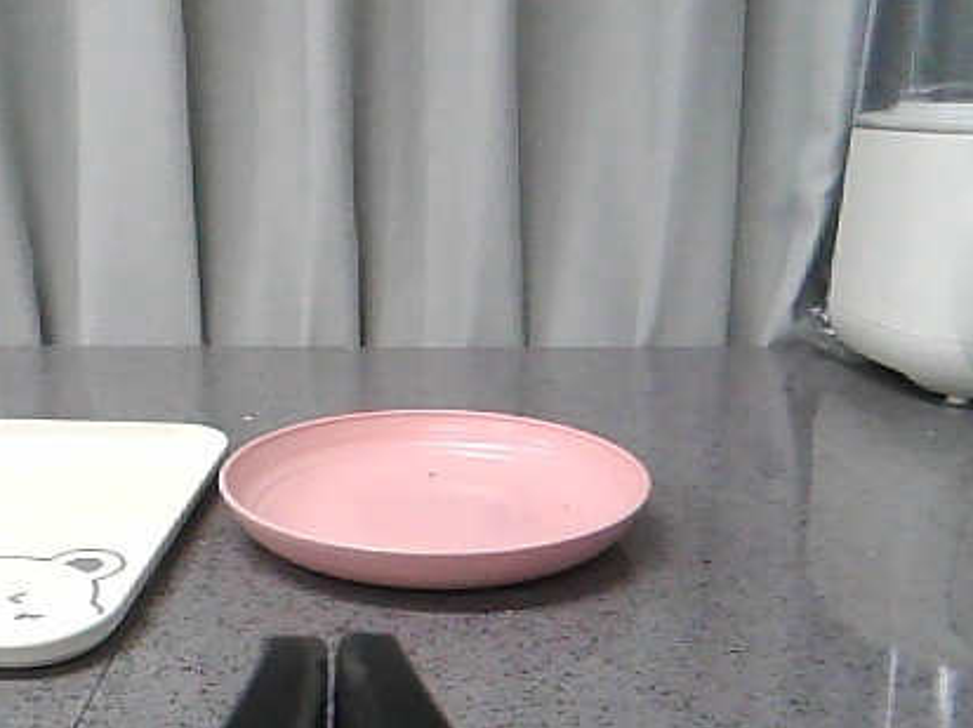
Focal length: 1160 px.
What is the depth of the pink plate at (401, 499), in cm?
52.6
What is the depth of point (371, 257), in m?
0.927
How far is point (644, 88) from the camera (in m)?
0.873
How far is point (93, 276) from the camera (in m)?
0.933
